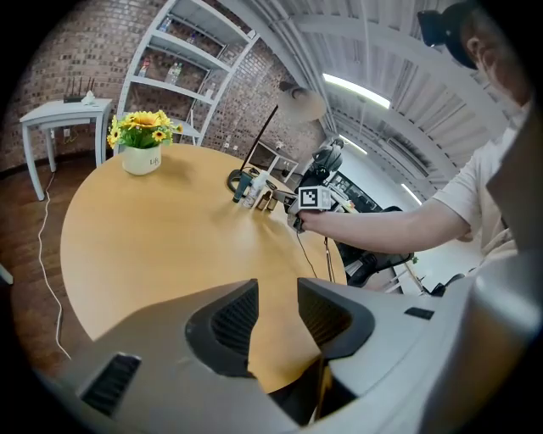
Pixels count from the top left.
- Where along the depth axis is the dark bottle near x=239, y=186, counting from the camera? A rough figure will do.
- Roughly 40 centimeters from the viewpoint.
